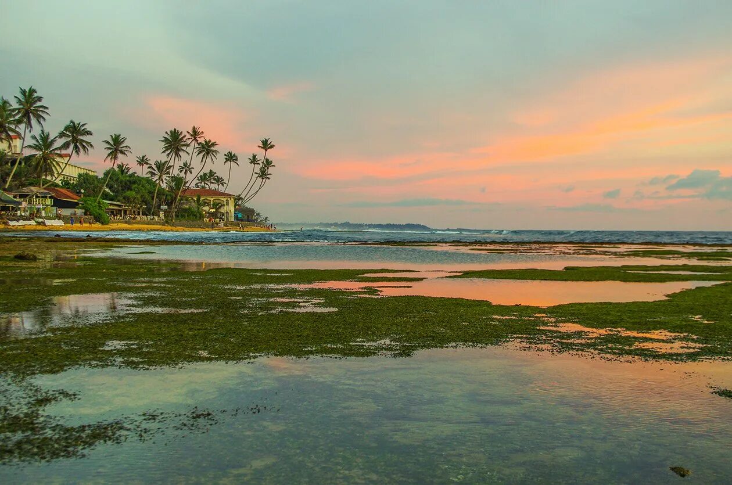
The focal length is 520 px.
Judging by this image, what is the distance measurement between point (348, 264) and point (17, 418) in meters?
29.0

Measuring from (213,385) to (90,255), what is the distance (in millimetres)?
33107

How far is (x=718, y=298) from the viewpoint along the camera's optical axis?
17609mm

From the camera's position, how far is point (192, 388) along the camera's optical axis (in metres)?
7.26

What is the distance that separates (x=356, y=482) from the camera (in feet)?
15.5

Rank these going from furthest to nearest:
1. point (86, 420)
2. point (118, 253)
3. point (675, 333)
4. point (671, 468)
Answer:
point (118, 253) → point (675, 333) → point (86, 420) → point (671, 468)

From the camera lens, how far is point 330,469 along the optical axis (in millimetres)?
4941

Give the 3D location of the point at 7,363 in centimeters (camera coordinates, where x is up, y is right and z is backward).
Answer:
(-194, -574, -840)

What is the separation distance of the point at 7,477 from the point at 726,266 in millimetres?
39685

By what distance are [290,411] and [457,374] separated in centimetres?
296

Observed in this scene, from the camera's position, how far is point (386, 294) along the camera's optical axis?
18.4 meters

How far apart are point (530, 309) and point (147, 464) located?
484 inches

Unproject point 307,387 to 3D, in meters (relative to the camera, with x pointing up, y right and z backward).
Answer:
(-2.04, -0.83, -7.38)

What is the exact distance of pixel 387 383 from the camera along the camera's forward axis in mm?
7637

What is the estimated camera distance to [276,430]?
5.83 meters

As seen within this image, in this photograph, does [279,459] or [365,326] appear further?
[365,326]

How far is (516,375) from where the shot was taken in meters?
8.23

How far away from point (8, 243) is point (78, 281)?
115 feet

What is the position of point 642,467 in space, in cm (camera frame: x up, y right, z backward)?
(-215, 265, -502)

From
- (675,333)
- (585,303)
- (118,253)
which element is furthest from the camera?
(118,253)

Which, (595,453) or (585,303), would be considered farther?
(585,303)

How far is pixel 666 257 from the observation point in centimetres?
4697

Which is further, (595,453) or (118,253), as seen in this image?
(118,253)
